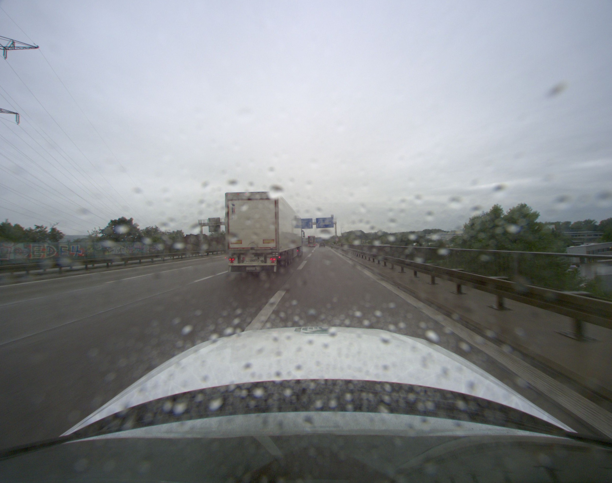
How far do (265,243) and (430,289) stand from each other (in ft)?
21.2

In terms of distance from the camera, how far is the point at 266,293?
705 centimetres

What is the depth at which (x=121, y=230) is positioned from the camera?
45697mm

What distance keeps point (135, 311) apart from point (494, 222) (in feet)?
120

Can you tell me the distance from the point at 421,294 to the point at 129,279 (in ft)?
40.3

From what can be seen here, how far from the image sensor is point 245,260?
9923 mm

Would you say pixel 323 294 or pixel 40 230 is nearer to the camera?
pixel 323 294

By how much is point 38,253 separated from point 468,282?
42.6m

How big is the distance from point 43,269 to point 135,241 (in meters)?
42.8

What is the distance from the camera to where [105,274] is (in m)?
12.6

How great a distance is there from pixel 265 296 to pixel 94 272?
42.5ft

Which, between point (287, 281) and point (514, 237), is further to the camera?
point (514, 237)

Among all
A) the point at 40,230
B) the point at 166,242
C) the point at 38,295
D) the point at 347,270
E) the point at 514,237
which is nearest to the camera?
the point at 38,295

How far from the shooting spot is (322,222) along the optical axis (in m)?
77.7

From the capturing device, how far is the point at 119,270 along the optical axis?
14396mm

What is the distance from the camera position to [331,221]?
77.6 m

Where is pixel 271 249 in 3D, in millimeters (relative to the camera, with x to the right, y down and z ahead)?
(-1676, 389, 9913)

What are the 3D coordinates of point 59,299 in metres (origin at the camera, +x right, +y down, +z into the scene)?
(-7.32, 1.72, 6.69)

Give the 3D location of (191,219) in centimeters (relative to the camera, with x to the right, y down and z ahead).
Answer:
(-499, -86, 965)

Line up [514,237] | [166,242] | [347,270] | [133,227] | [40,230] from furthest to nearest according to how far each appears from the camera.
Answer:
[166,242] > [133,227] > [40,230] > [514,237] > [347,270]

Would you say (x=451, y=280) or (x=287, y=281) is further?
(x=287, y=281)

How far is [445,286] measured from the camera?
22.1 ft

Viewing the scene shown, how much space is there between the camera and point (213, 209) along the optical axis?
987 centimetres
